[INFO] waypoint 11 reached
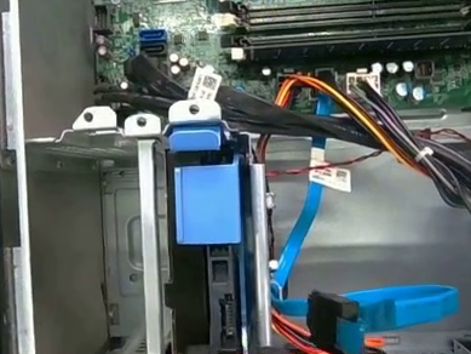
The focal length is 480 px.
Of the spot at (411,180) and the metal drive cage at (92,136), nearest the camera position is the metal drive cage at (92,136).
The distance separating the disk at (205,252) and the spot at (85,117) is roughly 6.2 centimeters.
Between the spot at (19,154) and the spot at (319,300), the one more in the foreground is the spot at (19,154).
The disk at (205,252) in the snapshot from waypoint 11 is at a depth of 16.4 centimeters.
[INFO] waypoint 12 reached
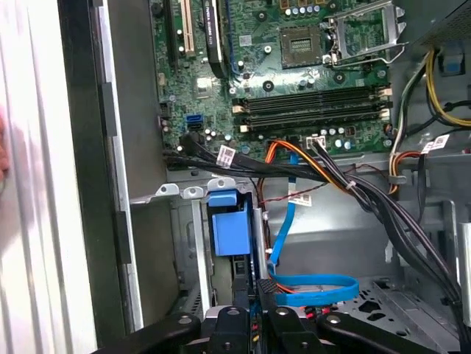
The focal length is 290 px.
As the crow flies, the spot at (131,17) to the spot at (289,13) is 15.9 centimeters.
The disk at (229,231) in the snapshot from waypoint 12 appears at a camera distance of 17.9 centimeters.
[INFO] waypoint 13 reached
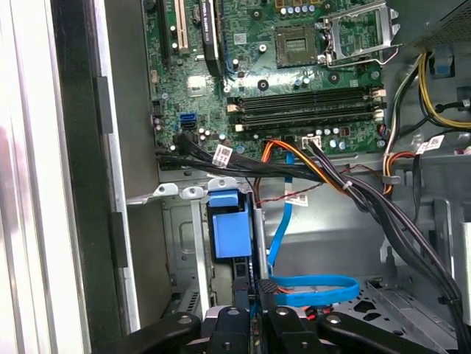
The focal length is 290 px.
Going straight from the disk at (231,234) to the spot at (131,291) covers 6.6 centimeters.
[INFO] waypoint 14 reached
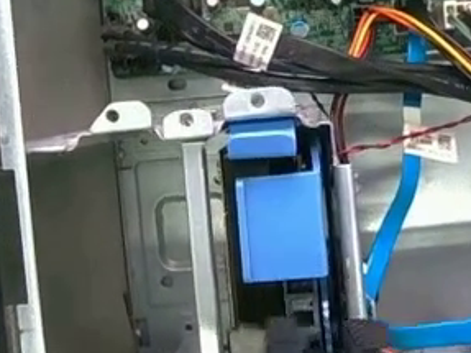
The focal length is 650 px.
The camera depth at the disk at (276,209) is 16.2 centimeters.
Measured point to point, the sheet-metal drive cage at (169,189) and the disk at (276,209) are 16.6 centimeters apart.
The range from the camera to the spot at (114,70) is 30.1 centimeters.
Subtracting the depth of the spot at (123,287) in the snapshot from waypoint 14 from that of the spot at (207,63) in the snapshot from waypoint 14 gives -7.6 centimeters.
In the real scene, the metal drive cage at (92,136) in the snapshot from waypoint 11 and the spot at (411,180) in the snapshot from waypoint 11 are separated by 22.1 centimeters, point to point.
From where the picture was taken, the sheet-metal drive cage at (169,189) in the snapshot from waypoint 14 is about 32.3 centimeters away.
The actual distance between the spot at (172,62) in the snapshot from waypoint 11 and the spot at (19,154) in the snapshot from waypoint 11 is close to 16.0 centimeters.
